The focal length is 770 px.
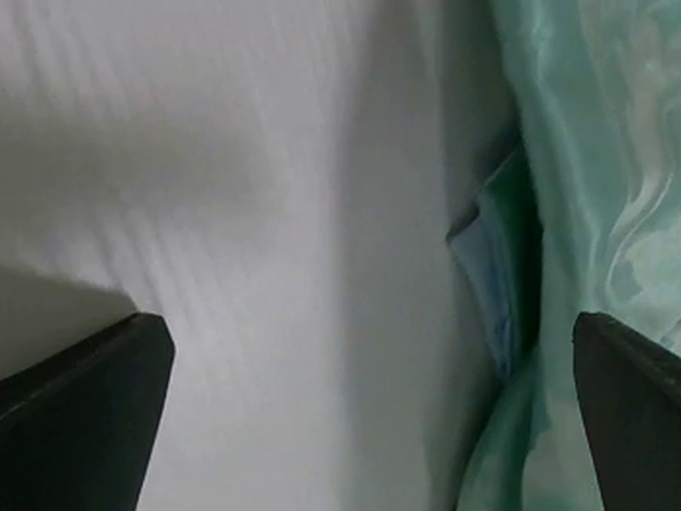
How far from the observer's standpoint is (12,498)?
0.09m

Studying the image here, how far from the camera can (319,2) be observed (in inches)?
6.23

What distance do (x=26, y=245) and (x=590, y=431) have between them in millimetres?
102

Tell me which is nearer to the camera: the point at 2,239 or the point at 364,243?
the point at 2,239

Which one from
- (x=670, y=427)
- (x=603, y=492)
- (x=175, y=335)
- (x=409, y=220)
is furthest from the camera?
(x=409, y=220)

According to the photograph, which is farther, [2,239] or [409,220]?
[409,220]

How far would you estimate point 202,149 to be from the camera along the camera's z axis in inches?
5.87

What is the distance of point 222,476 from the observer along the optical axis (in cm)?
17.9

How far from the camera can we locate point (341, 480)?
0.21 m

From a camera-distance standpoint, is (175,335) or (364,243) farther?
(364,243)

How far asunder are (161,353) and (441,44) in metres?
0.10

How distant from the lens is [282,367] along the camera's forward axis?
183 millimetres

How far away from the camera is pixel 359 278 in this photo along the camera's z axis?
7.62 inches

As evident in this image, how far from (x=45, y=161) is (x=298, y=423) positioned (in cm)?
9.4

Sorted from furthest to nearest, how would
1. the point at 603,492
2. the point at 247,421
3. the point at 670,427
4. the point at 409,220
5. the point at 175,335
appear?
the point at 409,220
the point at 247,421
the point at 175,335
the point at 603,492
the point at 670,427

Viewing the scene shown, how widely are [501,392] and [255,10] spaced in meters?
0.17

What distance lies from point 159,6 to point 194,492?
4.11 inches

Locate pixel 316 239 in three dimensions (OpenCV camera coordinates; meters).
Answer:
(-0.005, -0.004, 0.178)

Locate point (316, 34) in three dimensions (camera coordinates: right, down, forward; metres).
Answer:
(-0.005, -0.046, 0.160)

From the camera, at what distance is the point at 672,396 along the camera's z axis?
0.09 m

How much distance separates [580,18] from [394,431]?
0.408 ft

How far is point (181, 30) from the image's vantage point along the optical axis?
13.8 cm

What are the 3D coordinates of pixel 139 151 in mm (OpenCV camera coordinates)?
(-36, -19, 140)
